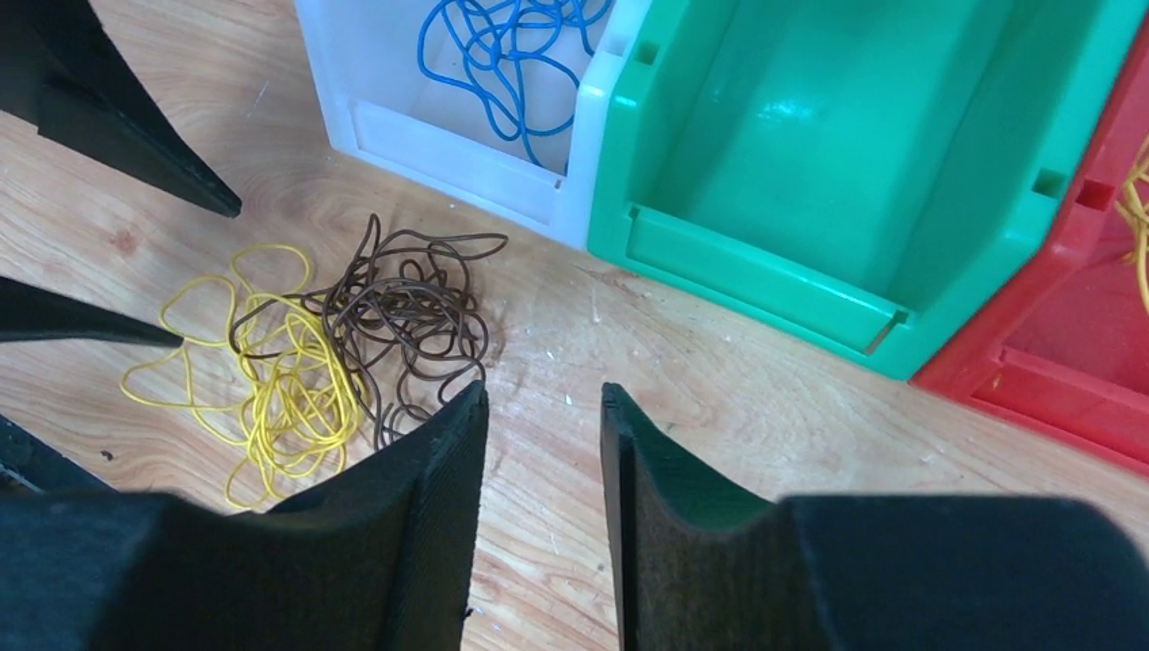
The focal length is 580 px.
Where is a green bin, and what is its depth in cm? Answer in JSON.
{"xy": [847, 136], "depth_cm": 23.1}
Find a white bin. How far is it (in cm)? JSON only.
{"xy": [404, 121], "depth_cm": 22.5}
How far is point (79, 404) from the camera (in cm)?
30.4
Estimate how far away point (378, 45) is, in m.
0.230
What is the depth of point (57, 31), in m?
0.148
